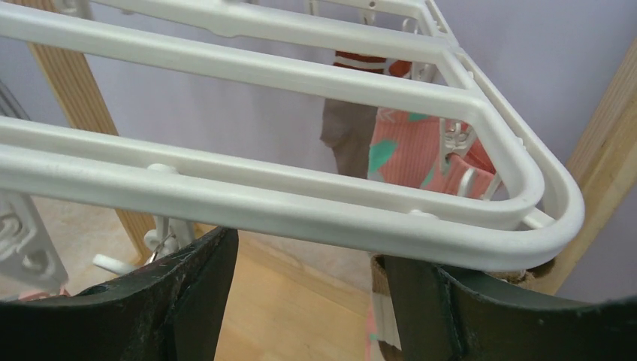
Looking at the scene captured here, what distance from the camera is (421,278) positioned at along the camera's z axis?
9.7 centimetres

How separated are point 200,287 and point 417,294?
6.7 centimetres

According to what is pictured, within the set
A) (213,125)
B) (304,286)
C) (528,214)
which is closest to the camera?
(528,214)

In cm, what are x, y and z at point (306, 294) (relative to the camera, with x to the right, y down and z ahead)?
(-2.2, 19.5, 56.8)

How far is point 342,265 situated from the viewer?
60.5 centimetres

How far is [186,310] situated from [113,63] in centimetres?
70.5

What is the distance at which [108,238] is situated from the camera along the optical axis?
69.8 centimetres

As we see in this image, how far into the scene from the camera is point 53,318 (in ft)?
0.148

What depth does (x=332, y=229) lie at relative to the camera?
9.4 cm

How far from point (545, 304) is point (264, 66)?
15.1 cm

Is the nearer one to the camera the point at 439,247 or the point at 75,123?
the point at 439,247

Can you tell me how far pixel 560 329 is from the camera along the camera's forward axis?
46mm

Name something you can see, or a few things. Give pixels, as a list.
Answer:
- white clip (161,235)

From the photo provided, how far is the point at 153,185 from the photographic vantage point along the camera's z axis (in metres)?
0.091

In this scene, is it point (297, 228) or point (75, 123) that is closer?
point (297, 228)

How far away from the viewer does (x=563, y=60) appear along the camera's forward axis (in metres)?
0.384

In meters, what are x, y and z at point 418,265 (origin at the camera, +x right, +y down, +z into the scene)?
(0.031, 0.026, 0.101)

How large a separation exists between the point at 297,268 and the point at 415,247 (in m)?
0.487
